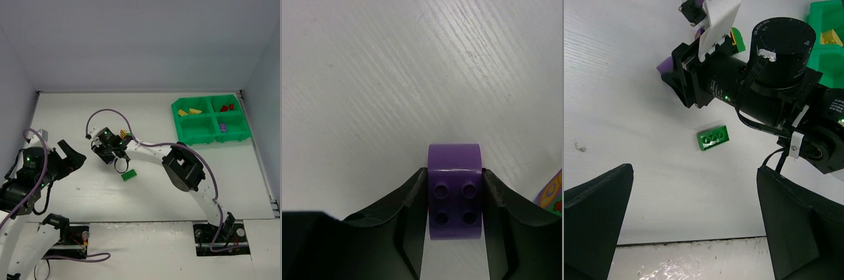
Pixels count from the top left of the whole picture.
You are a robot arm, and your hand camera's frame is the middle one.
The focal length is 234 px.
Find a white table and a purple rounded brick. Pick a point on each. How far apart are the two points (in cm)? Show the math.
White table: pixel (356, 71), depth ≈ 13.8 cm
Purple rounded brick: pixel (455, 189), depth ≈ 12.9 cm
Offset in the image plane ≈ 9.0 cm
Depth offset = 13.8 - 12.9 = 0.9 cm
Total distance = √(offset in the image plane² + depth offset²) = √(9.0² + 0.9²) = 9.0 cm
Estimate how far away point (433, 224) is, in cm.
13.3
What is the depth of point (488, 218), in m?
0.106
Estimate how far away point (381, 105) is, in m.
0.142
